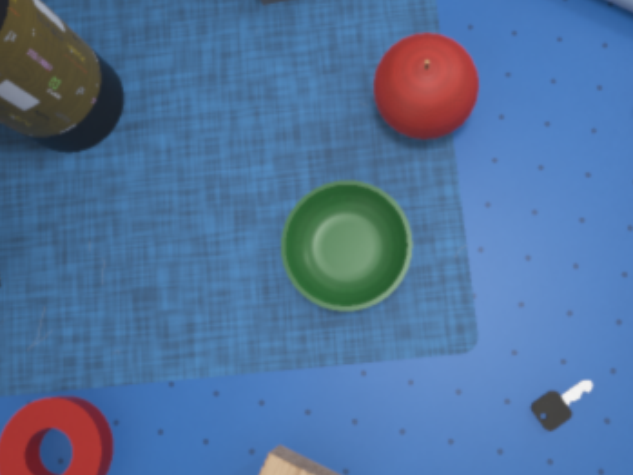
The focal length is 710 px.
Question: Is the separation between point (x=347, y=202) and the camera under 100 cm?
Answer: yep

Question: What's the straight distance from the bowl at (x=347, y=245) over to point (x=550, y=465) in cm? Reply in plain English.
Answer: That's roughly 18.9 cm.

Question: Which object lies further away from the lens, point (x=20, y=26) or the bowl at (x=347, y=245)? Reply in plain English.
Answer: It's the bowl at (x=347, y=245).

Question: whether point (x=44, y=9) is farther from the viewer than point (x=62, y=6)
Answer: nope

Question: Quick one: depth of point (x=403, y=122) in cm? Reply in plain English.
Answer: Somewhere near 44.1 cm.

Question: Between point (x=44, y=9) and point (x=62, y=6), what's the distance in cm? Reply in plain English.
Answer: About 13.4 cm apart.

Question: What's the depth to point (x=550, y=465) in cm? Reply in plain English.
Answer: Estimated at 44.2 cm.

Question: Checking: how far is point (x=465, y=111) from my camera right now in cm? Reply in plain English.
Answer: Point (x=465, y=111) sits about 43.9 cm away.

